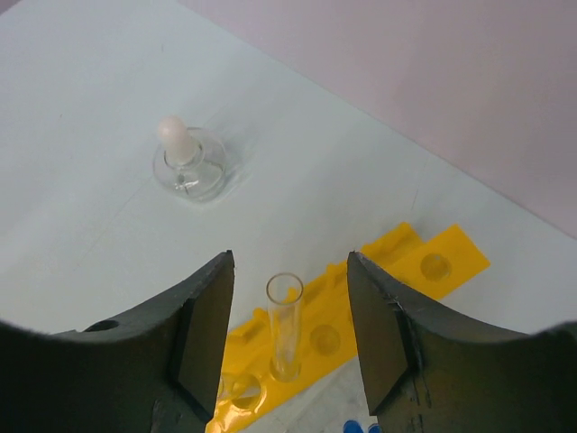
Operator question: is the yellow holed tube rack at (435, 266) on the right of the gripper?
Yes.
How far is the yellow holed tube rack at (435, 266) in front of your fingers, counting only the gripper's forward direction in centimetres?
About 5.8 cm.
